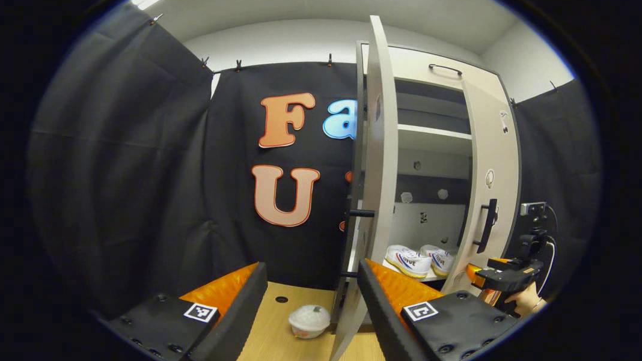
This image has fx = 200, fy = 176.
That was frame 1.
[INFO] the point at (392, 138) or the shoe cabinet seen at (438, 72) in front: The point at (392, 138).
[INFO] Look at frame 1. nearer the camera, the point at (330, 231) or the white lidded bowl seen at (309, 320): The white lidded bowl seen at (309, 320).
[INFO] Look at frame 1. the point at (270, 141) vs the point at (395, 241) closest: The point at (395, 241).
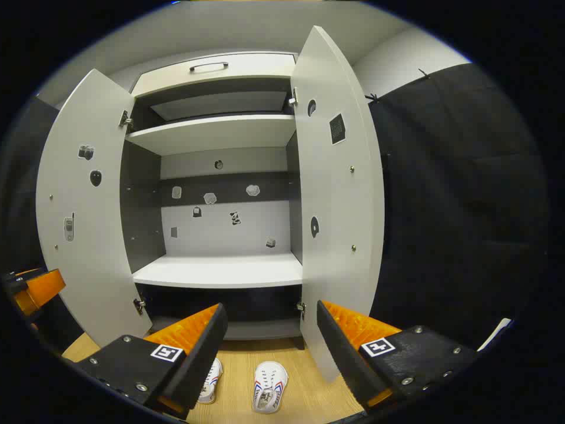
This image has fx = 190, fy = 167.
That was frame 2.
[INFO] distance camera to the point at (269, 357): 394 mm.
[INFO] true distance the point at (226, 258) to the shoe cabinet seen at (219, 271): 125 mm.
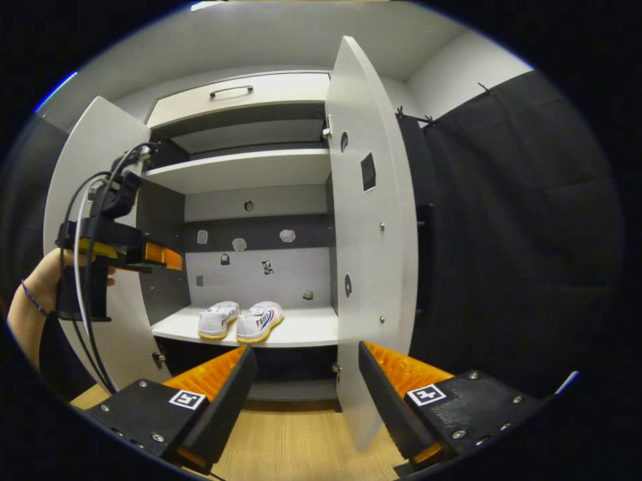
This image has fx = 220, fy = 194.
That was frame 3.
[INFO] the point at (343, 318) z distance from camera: 325 mm.
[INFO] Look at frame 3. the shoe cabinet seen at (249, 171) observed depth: 476 mm.
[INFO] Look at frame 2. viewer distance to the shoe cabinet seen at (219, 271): 428 mm.
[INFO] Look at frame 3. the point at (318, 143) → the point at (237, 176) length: 298 mm.
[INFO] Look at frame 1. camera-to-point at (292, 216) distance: 823 mm.
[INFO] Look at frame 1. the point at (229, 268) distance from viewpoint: 818 mm.
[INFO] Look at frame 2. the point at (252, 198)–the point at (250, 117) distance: 315 mm.
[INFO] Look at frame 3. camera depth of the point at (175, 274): 508 mm.
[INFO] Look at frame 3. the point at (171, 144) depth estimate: 445 mm.
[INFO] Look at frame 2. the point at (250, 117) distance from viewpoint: 396 mm.
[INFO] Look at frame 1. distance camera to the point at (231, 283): 102 mm.
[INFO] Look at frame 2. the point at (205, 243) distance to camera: 611 mm.
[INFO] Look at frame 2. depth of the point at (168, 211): 580 mm.
